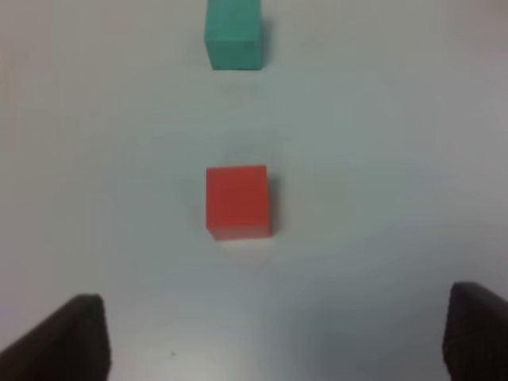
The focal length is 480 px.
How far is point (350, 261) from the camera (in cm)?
32.7
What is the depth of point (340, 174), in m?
0.350
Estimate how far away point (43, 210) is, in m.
0.356
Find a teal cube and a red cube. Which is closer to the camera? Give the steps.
Teal cube: at (234, 33), depth ≈ 35.9 cm
Red cube: at (236, 201), depth ≈ 30.1 cm
Depths: 30.1 < 35.9
Closer: red cube
